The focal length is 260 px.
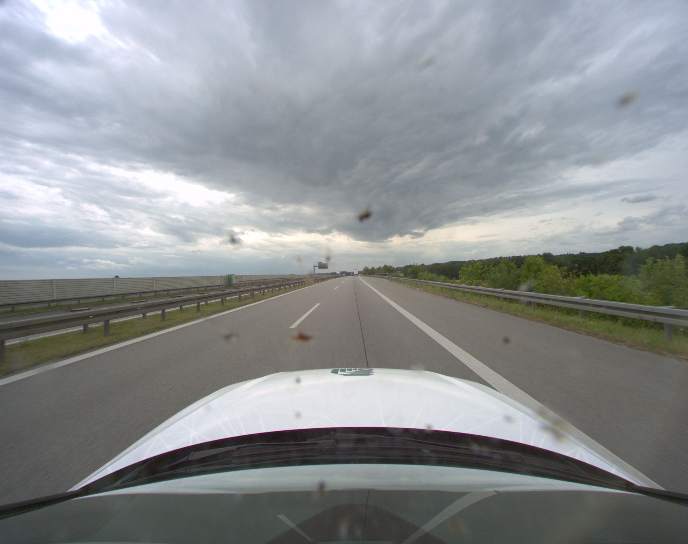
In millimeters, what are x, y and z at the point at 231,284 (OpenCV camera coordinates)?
(-22408, 2551, 49228)

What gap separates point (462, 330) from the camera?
667 cm

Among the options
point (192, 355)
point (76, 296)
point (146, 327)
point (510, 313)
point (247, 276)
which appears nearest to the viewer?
point (192, 355)

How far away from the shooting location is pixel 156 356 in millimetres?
4962

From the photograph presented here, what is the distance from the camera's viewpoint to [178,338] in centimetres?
633

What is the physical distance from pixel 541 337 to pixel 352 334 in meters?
4.24

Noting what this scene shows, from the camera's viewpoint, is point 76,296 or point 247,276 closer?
point 76,296

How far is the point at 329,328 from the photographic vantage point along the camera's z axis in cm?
720

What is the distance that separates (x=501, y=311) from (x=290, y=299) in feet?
37.3

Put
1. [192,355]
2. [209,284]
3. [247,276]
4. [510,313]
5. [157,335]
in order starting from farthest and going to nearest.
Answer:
[247,276], [209,284], [510,313], [157,335], [192,355]

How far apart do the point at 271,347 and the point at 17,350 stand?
19.1 ft

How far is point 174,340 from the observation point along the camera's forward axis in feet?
20.5

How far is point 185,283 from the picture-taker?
118ft

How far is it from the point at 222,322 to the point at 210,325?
500 mm

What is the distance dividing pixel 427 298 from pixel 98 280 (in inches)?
1143

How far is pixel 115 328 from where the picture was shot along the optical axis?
7932 mm

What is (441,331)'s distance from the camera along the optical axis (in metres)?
6.60

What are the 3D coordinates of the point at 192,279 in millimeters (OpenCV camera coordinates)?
(-22793, 1365, 37614)

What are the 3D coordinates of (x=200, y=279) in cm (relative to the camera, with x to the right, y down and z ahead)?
(-2276, 141, 3939)

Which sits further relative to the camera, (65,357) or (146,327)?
(146,327)

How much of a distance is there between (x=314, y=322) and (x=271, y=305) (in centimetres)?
564

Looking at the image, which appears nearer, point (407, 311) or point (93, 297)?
point (407, 311)

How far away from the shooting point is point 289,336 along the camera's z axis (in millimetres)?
6175
